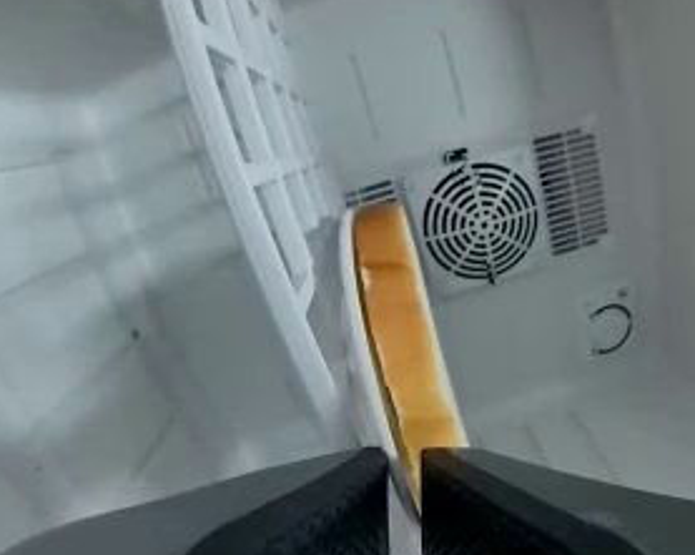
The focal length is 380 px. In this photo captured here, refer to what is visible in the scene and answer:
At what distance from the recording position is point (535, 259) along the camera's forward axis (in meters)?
0.251

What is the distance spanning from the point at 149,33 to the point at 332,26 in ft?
0.355

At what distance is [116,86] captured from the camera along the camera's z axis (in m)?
0.226

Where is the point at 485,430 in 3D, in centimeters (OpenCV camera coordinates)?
(11.2, 12.9, 29.0)

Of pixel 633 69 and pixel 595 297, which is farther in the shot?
pixel 595 297

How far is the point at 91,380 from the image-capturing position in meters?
0.207

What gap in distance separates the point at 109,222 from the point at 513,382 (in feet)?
1.086

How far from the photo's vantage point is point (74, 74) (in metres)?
0.191

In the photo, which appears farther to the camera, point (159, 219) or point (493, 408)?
point (493, 408)

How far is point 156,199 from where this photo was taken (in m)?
0.256

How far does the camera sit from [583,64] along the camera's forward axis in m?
0.204

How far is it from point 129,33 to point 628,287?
1.246ft

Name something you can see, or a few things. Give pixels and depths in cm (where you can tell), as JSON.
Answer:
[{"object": "round fan grille", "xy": [485, 219], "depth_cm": 23.6}, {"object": "plate", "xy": [357, 337]}]

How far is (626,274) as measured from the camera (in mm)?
250

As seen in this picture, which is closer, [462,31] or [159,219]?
[462,31]

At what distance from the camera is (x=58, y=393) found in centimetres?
18.3

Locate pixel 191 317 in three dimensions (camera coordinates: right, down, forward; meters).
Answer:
(-0.119, 0.031, 0.285)

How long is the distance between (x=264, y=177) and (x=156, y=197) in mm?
196
